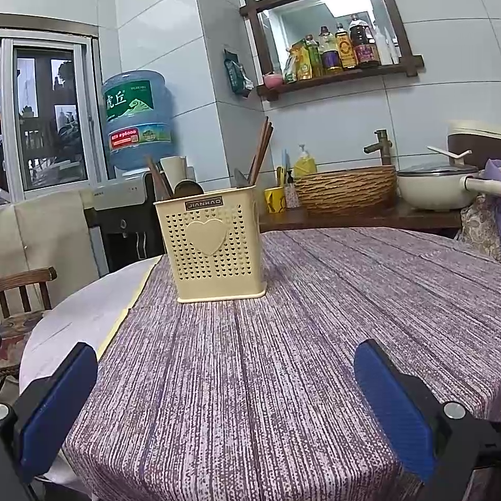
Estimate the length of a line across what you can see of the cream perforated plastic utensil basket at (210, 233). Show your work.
Physical span ~ 13.3 cm
Edges: (167, 252), (260, 241)
Span in the image = sqrt((260 - 167)**2 + (252 - 241)**2) = 94 px
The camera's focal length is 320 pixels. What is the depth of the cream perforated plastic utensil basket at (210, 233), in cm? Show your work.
Distance from the camera = focal length * physical span / span in the image = 320 * 13.3 / 94 = 45.3 cm
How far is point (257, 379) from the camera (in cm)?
26.1
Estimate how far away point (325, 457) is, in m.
0.16
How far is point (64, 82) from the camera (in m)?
1.15
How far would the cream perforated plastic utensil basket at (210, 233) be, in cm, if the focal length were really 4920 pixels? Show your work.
Distance from the camera = focal length * physical span / span in the image = 4920 * 13.3 / 94 = 696.1 cm
